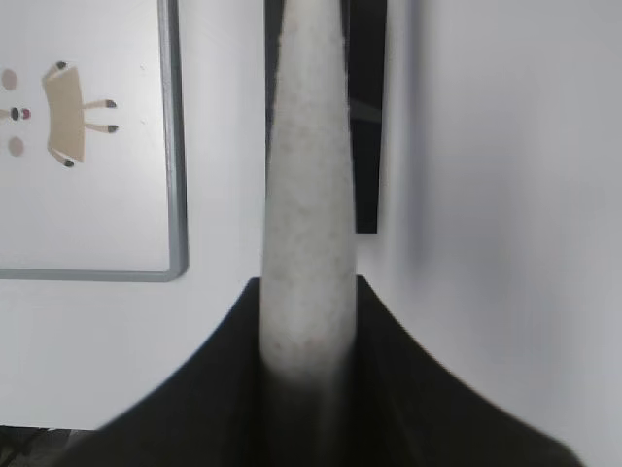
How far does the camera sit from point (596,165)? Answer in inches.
13 inches
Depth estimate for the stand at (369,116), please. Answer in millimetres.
296 millimetres
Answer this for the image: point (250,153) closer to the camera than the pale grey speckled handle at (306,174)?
no
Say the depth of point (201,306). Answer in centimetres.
35 centimetres
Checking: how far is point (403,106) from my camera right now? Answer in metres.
0.32 metres
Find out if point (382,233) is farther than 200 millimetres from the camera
yes
